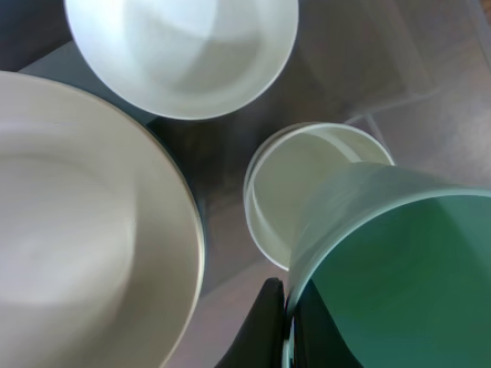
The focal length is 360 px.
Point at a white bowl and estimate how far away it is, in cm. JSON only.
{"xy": [184, 31], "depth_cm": 23.1}
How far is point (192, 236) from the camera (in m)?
0.215
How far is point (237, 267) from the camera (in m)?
0.287
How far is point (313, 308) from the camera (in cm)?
7.4
